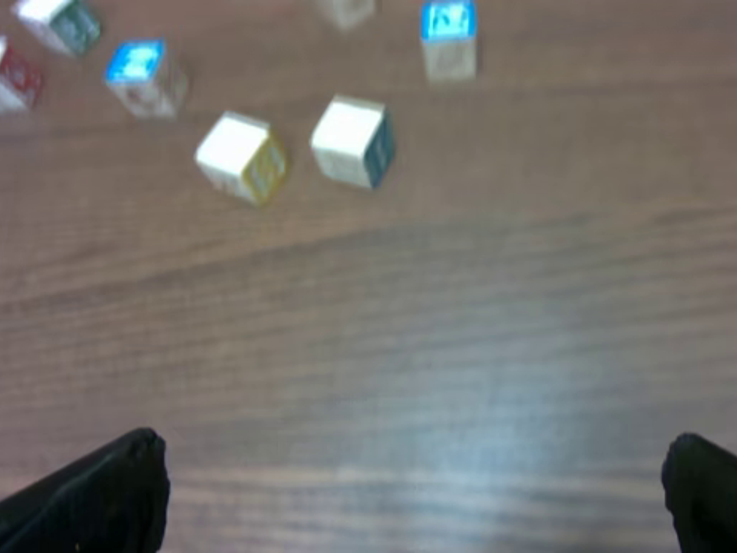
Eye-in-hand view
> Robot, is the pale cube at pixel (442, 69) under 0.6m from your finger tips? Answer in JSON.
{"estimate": true}
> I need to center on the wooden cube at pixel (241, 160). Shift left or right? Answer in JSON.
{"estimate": "left"}
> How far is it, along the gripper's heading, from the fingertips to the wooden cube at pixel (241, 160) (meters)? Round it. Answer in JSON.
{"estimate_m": 0.18}
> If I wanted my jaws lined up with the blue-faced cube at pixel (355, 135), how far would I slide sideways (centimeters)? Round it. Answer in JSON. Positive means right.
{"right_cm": -4}
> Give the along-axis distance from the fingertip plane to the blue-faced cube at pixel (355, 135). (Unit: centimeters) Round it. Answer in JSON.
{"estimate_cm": 19}
